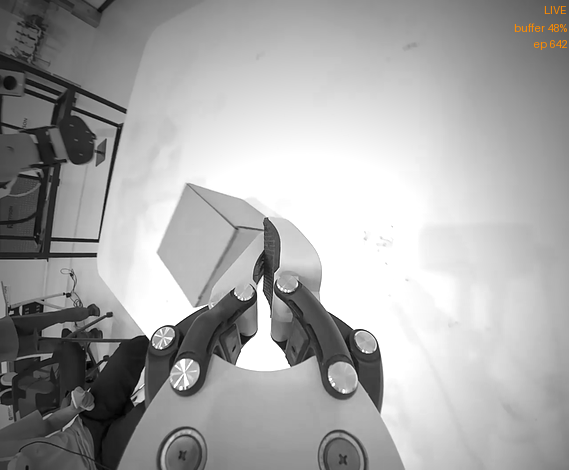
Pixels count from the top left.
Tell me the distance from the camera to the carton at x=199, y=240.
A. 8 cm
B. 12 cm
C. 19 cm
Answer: C
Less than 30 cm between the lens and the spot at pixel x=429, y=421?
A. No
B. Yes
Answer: B
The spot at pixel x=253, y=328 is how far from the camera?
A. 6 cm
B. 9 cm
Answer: B
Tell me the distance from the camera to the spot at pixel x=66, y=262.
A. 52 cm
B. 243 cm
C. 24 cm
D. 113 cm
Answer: B
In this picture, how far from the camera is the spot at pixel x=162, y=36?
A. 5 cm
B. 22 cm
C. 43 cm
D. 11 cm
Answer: C
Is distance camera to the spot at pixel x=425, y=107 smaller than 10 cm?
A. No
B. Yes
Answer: A
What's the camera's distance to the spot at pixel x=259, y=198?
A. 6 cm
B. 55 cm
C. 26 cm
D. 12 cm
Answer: C
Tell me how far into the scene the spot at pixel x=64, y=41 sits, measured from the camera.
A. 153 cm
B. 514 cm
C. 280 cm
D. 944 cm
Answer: C
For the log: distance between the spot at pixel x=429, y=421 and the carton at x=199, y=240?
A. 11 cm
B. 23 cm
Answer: B
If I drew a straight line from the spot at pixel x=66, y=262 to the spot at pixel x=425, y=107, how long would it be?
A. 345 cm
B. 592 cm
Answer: A
